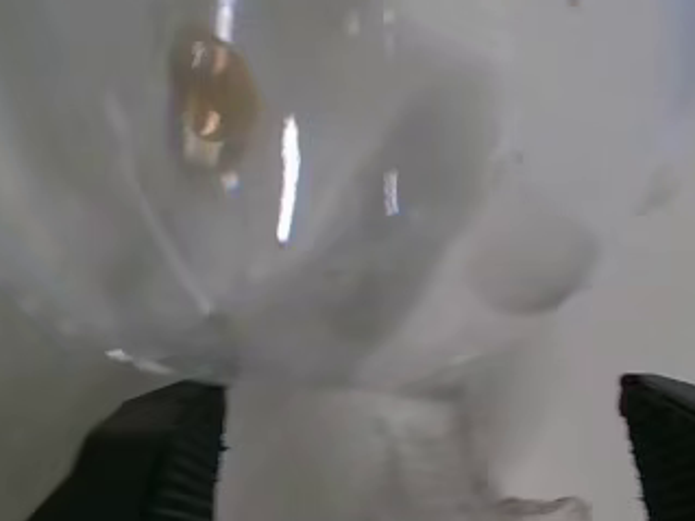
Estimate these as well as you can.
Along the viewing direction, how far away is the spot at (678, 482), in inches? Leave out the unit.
3.4
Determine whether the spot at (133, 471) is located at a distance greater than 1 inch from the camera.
yes
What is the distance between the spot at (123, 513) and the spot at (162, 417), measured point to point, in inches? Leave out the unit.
0.6
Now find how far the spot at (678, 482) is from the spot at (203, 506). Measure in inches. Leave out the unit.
1.9
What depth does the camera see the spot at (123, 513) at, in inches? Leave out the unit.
2.7
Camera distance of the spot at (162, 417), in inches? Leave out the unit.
3.2
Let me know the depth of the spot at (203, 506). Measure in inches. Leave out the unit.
3.3
